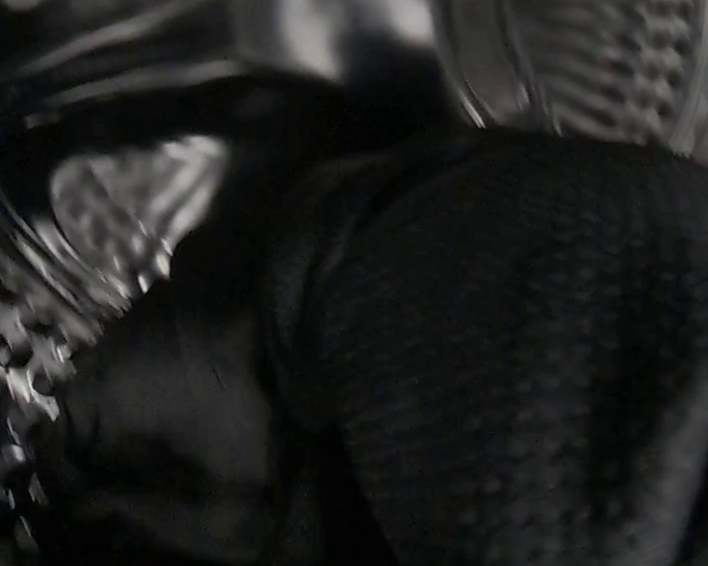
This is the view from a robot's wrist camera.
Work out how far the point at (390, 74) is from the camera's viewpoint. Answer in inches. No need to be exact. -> Around 7 inches.
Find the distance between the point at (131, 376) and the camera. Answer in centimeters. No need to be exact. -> Around 18 centimeters.
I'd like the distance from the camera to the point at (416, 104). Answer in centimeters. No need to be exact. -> Around 19 centimeters.
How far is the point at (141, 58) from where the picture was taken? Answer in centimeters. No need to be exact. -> Around 20 centimeters.
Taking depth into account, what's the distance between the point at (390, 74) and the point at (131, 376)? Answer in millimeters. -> Around 168 millimeters.
